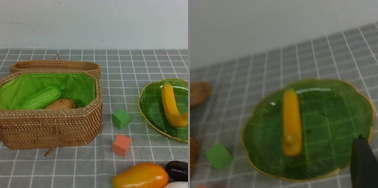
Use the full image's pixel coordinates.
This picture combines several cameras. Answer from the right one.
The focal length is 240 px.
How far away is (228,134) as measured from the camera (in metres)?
0.53

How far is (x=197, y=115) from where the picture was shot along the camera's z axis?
612mm

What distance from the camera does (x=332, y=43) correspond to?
0.68m

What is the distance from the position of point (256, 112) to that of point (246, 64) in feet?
0.90

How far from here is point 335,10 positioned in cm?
67.1

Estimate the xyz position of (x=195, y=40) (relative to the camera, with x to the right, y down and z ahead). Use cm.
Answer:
(-26.8, -16.3, 73.9)

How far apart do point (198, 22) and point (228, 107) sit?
278mm

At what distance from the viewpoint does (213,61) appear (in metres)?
0.79

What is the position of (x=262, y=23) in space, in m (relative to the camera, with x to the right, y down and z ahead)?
(-0.061, -0.206, 0.701)

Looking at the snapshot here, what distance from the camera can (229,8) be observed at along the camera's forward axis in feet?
2.20

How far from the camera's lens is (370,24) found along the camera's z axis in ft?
2.29

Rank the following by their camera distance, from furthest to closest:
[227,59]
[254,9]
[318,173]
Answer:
[227,59], [254,9], [318,173]

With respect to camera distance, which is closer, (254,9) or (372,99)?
(372,99)

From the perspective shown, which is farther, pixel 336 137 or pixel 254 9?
pixel 254 9

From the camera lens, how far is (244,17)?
2.255ft

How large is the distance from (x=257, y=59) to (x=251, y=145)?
1.158ft

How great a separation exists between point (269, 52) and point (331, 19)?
0.21m
